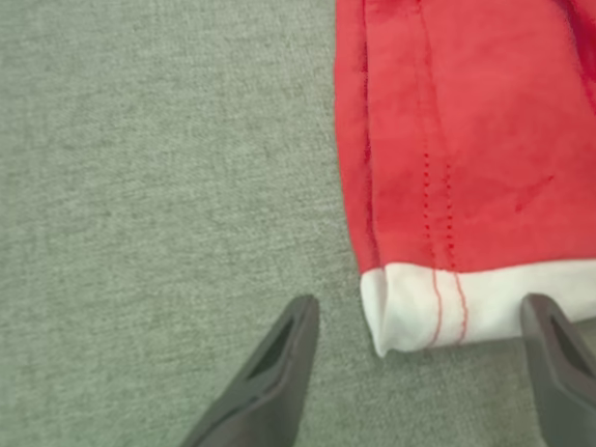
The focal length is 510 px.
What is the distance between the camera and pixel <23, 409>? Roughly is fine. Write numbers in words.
eleven centimetres
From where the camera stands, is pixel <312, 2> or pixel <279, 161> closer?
pixel <279, 161>
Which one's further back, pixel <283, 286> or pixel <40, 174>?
pixel <40, 174>
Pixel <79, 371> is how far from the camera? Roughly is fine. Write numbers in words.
twelve centimetres
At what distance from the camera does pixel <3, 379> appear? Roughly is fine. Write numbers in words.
twelve centimetres
